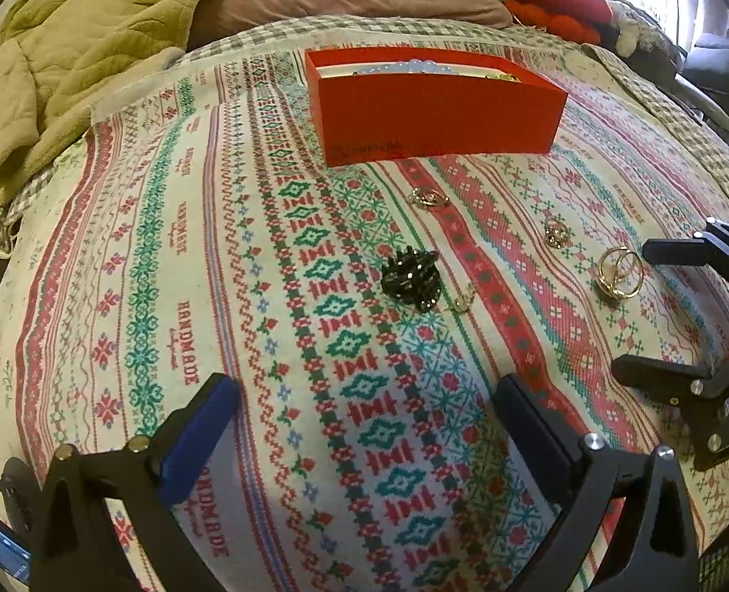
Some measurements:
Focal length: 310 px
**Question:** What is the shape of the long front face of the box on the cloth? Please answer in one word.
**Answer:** Rectangular

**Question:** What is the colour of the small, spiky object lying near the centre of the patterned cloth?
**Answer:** The small, spiky object is black.

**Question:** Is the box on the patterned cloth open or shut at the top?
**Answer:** Open at the top

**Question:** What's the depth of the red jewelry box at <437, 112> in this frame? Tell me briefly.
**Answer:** 15.7cm from the camera.

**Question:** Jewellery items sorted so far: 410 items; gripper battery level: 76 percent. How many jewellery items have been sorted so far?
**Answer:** A total of 410 items have been sorted so far.

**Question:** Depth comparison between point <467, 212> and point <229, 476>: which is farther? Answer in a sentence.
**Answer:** Point <467, 212> lies farther out.

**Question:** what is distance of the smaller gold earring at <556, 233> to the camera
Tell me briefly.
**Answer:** Approximately 14.8cm.

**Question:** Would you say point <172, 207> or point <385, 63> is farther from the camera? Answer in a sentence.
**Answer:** Point <385, 63> is farther.

